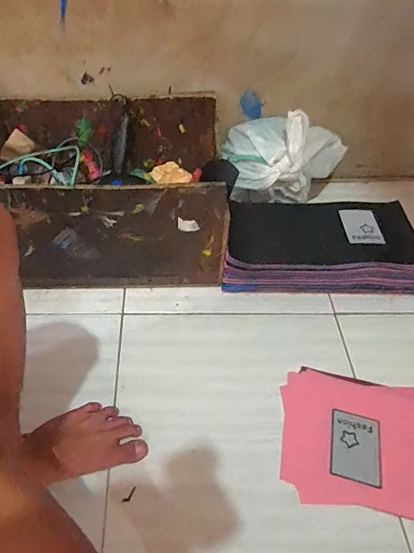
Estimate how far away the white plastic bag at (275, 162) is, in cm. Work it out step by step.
Edges: (220, 151), (346, 151)
Real size ≈ 26.1 cm
Size in pixels = 346 − 220 = 126 px
Focal length ≈ 400 px
Distance from the camera = focal length × real size ÷ size in pixels = 400 × 26.1 ÷ 126 = 82.9 cm
